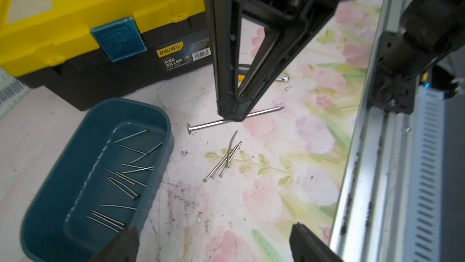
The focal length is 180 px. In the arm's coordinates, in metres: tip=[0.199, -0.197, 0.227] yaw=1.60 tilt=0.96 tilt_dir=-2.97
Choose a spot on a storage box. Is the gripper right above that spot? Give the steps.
Storage box: pixel (45, 228)
Spot straight below the gripper: (241, 233)
Gap right in the picture ≈ -0.291 m
Gap up in the picture ≈ 0.007 m
Picture right, in the arm's axes = (cos(yaw), sin(yaw)) = (cos(1.60), sin(1.60)) = (-0.029, 1.000)
Picture up, in the arm's axes = (-sin(yaw), cos(yaw)) = (-1.000, -0.029)
Move = gap right × picture right + gap up × picture up = -0.291 × (-0.029, 1.000) + 0.007 × (-1.000, -0.029) = (0.001, -0.291) m
Goal = tip + move = (0.199, -0.197) + (0.001, -0.291) = (0.200, -0.488) m
Length of the move = √(0.001² + (-0.291)²) = 0.291 m
Lined up (within 0.02 m)? 0.291 ≥ 0.02, so no
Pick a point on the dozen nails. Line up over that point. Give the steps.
Dozen nails: pixel (125, 177)
Spot straight below the gripper: (241, 233)
Gap right in the picture ≈ -0.206 m
Gap up in the picture ≈ 0.087 m
Picture right, in the arm's axes = (cos(yaw), sin(yaw)) = (cos(1.60), sin(1.60)) = (-0.029, 1.000)
Picture up, in the arm's axes = (-sin(yaw), cos(yaw)) = (-1.000, -0.029)
Move = gap right × picture right + gap up × picture up = -0.206 × (-0.029, 1.000) + 0.087 × (-1.000, -0.029) = (-0.081, -0.209) m
Goal = tip + move = (0.199, -0.197) + (-0.081, -0.209) = (0.118, -0.406) m
Length of the move = √((-0.081)² + (-0.209)²) = 0.224 m
Lined up to begin with (within 0.02 m)? 0.224 ≥ 0.02, so no
